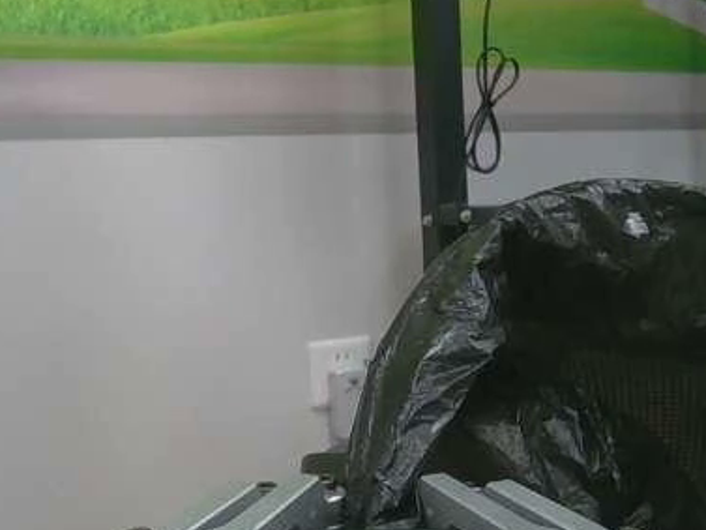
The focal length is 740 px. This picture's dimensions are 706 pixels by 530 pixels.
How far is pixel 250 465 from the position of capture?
883 mm

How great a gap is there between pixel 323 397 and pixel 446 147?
340 mm

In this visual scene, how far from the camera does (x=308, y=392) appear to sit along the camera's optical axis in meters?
0.915

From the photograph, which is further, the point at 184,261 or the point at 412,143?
the point at 412,143

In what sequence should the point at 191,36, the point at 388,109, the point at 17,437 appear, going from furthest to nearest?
the point at 388,109 → the point at 191,36 → the point at 17,437

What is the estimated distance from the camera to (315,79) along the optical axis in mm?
913

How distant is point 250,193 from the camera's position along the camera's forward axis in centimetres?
88.2

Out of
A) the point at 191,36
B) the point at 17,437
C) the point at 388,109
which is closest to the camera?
the point at 17,437

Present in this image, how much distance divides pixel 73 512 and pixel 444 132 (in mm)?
596

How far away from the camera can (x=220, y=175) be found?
2.845 feet

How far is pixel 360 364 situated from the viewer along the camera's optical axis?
927mm

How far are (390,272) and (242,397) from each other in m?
0.248

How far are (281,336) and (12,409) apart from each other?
0.317 metres

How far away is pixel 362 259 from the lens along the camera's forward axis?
94.2 centimetres

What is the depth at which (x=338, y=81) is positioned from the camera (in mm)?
925

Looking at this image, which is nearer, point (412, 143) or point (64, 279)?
point (64, 279)

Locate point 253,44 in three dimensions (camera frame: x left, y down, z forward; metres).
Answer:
(0.119, -0.262, 0.881)

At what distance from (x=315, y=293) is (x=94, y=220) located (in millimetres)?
277

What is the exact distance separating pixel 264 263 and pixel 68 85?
297mm

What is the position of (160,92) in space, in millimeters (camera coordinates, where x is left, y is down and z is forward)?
(220, -196, 839)

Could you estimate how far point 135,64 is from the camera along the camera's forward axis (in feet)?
2.714

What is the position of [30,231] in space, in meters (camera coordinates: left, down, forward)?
(0.350, -0.036, 0.786)
